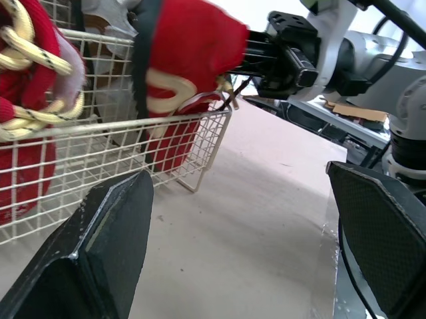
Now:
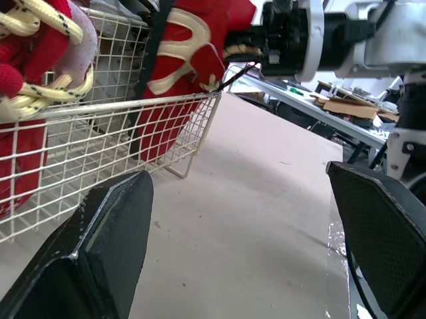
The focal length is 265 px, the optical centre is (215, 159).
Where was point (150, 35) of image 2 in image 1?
moved
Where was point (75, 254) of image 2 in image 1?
on the gripper
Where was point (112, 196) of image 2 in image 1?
on the gripper
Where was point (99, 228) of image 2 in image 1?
on the gripper
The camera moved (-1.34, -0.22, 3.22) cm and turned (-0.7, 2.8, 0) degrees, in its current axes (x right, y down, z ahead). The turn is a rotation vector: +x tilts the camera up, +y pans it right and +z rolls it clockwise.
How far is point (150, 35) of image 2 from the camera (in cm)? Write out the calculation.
Same point in image 1: it moved, so can't triangulate
Depth ≈ 20.3 cm
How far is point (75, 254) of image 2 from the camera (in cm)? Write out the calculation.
Same point in image 1: it moves with the camera, so can't triangulate
Depth ≈ 5.5 cm
